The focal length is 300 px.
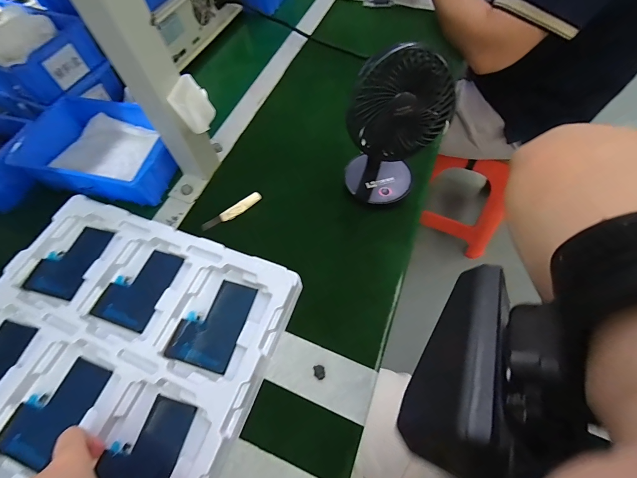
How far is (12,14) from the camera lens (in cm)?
46.6

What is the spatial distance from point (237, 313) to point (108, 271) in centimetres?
16.5

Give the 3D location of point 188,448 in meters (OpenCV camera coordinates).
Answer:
(-0.116, 0.187, 0.272)

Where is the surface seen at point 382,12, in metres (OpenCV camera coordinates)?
(0.136, -0.476, 0.641)

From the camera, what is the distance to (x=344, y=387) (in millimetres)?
309

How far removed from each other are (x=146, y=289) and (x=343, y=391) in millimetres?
242

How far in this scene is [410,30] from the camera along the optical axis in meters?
0.60

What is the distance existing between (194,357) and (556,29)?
69.8 cm

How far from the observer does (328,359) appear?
32.4 cm

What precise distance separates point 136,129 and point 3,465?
1.374ft

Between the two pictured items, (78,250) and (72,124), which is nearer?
(78,250)

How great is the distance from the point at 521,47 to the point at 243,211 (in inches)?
19.59

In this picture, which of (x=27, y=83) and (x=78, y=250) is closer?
(x=78, y=250)

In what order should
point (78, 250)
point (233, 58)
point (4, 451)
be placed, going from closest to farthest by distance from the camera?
point (4, 451), point (78, 250), point (233, 58)

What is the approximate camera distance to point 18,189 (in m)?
0.44

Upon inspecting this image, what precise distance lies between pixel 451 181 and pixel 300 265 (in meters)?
0.95

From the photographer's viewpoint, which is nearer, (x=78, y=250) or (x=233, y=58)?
(x=78, y=250)

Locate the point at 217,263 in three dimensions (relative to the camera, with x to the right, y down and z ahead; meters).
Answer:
(-0.115, 0.028, 0.344)

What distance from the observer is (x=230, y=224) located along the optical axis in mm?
484

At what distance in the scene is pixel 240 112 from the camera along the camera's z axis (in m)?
0.53

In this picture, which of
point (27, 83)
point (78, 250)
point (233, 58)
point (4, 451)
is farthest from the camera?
point (233, 58)

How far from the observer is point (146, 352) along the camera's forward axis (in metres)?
0.30

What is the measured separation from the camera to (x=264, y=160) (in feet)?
1.62
